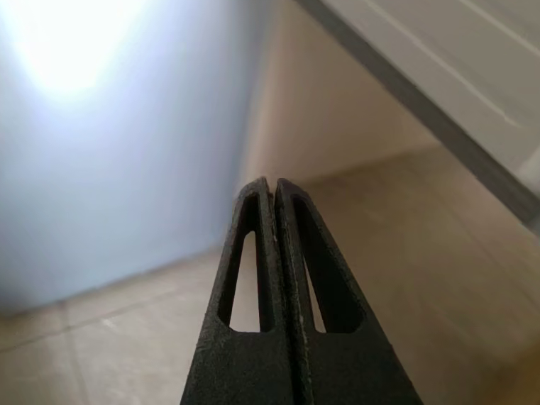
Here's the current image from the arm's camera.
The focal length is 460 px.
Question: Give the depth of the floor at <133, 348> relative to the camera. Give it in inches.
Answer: 42.3 in

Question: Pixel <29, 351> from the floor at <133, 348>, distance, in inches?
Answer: 9.4 in

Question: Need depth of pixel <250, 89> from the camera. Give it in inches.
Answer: 34.3 in

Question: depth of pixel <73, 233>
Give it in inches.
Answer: 36.5 in

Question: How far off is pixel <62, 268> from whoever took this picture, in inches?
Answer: 39.3 in

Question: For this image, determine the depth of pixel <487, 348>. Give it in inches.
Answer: 48.4 in

